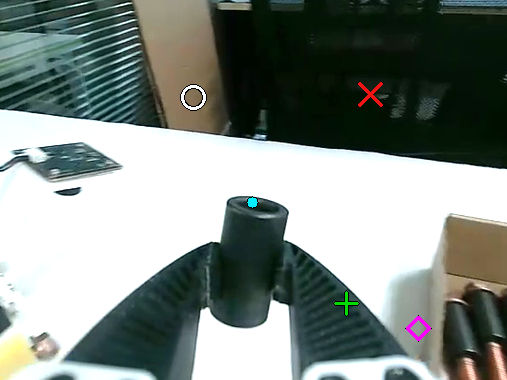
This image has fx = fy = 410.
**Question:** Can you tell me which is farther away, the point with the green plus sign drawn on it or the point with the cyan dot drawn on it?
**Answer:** Looking at the point with the green plus sign drawn on it and the point with the cyan dot drawn on it, the one further back is the point with the cyan dot drawn on it.

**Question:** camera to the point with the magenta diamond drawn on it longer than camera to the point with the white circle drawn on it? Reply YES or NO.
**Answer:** NO.

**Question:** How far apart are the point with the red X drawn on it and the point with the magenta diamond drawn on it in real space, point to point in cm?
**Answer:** The distance of the point with the red X drawn on it from the point with the magenta diamond drawn on it is about 37.7 cm.

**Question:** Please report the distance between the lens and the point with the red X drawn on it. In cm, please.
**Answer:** By my estimate, the point with the red X drawn on it is 56.2 cm from the camera.

